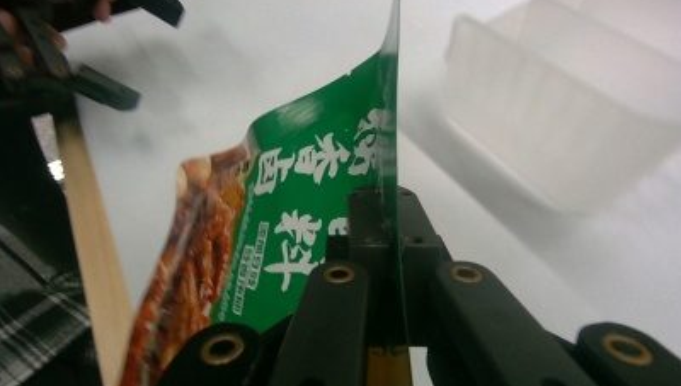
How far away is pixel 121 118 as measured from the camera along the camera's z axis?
12.62 inches

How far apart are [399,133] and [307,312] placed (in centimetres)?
23.5

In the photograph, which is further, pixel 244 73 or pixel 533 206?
pixel 244 73

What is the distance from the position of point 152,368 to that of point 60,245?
1.001 feet

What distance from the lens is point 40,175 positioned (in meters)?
0.387

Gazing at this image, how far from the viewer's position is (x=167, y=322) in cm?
21.8

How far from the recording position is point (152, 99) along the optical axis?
331mm

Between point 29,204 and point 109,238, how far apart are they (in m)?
0.220

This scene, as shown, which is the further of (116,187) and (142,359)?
(116,187)

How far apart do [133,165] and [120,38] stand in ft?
0.590

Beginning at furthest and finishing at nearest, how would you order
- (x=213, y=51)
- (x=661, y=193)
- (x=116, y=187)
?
(x=213, y=51) > (x=116, y=187) > (x=661, y=193)

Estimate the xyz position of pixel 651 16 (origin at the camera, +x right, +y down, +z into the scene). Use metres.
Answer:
(0.247, -0.141, 0.288)

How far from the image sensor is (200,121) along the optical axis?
12.17 inches

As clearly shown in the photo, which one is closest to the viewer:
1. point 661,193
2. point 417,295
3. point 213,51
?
point 417,295

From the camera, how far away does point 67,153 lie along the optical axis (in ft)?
1.008

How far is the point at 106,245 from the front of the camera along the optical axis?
0.843 ft

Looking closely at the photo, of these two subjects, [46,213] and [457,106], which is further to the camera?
[46,213]

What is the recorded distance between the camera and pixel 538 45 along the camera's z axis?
10.72 inches

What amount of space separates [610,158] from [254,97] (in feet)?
0.847

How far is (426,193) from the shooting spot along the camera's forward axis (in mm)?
250

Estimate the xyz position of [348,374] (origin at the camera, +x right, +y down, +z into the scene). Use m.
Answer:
(0.001, 0.024, 0.048)

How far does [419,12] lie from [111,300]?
0.358m

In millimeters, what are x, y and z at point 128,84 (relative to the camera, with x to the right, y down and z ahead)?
(-196, -101, 344)
